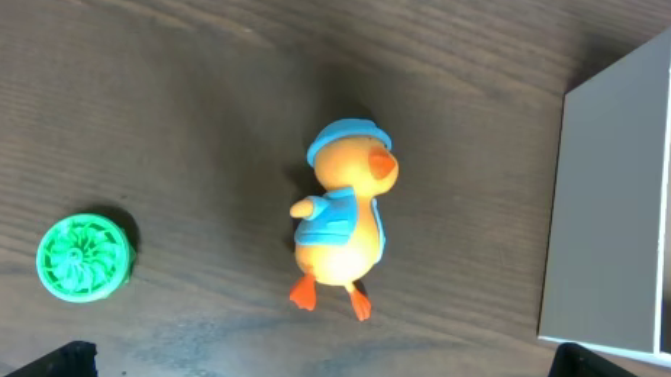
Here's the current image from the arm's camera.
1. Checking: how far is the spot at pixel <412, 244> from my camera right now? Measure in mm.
329 mm.
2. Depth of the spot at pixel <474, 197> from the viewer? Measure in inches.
Depth: 13.5 in.
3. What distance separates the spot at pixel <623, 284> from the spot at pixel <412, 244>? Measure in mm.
~126 mm
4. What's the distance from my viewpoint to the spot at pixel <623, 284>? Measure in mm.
It's roughly 264 mm from the lens.
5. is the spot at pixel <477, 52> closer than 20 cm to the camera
no
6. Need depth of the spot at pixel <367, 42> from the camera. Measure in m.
Depth: 0.356 m.
